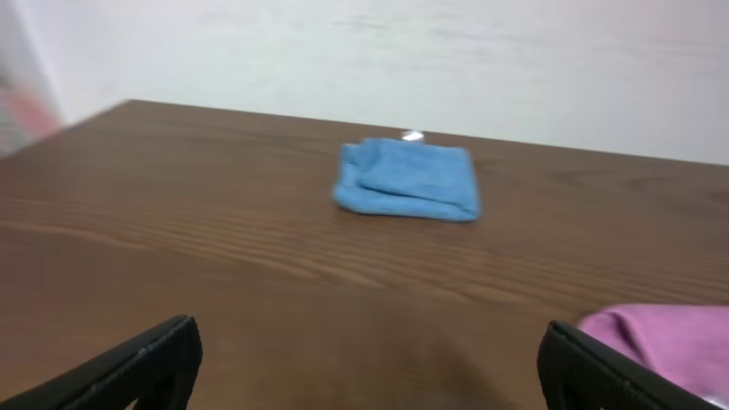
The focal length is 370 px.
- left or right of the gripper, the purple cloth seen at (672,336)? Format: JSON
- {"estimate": "right"}
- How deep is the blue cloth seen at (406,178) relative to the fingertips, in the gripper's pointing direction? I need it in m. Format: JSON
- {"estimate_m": 0.322}
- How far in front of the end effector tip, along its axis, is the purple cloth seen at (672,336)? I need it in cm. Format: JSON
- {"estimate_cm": 14.2}
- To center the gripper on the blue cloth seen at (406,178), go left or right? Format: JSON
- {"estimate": "right"}
